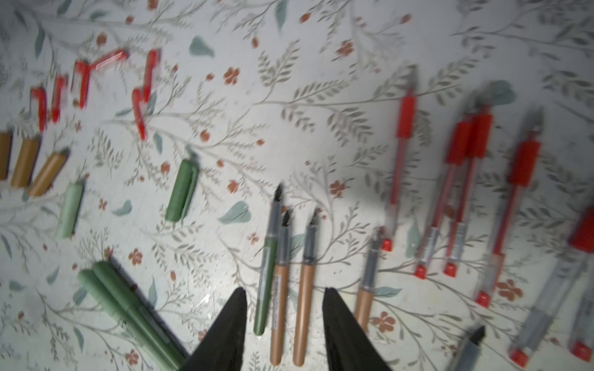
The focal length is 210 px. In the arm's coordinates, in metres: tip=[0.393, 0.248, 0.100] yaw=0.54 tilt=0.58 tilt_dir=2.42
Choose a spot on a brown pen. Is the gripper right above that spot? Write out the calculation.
Brown pen: at (308, 264)
Where the gripper would land: (308, 256)
Gap right in the picture ≈ 0.000 m
Gap up in the picture ≈ -0.006 m
Picture right, in the arm's axes = (cos(yaw), sin(yaw)) = (cos(0.54), sin(0.54)) = (0.858, 0.514)
Picture up, in the arm's axes = (-sin(yaw), cos(yaw)) = (-0.514, 0.858)
Move = gap right · picture right + gap up · picture up = 0.000 · (0.858, 0.514) + (-0.006) · (-0.514, 0.858) = (0.003, -0.005) m
Target = tip + move = (0.393, 0.248) + (0.003, -0.005) = (0.396, 0.243) m
Distance to move = √(0.003² + (-0.005)²) = 0.006 m
Lined up (within 0.02 m)? 0.006 < 0.02, so yes
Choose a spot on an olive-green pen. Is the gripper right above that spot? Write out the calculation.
Olive-green pen: at (271, 240)
Where the gripper would land: (308, 256)
Gap right in the picture ≈ -0.031 m
Gap up in the picture ≈ 0.012 m
Picture right, in the arm's axes = (cos(yaw), sin(yaw)) = (cos(0.54), sin(0.54)) = (0.858, 0.514)
Picture up, in the arm's axes = (-sin(yaw), cos(yaw)) = (-0.514, 0.858)
Move = gap right · picture right + gap up · picture up = -0.031 · (0.858, 0.514) + 0.012 · (-0.514, 0.858) = (-0.033, -0.006) m
Target = tip + move = (0.393, 0.248) + (-0.033, -0.006) = (0.360, 0.242) m
Distance to move = √((-0.033)² + (-0.006)²) = 0.034 m
Lined up (within 0.02 m)? 0.034 ≥ 0.02, so no
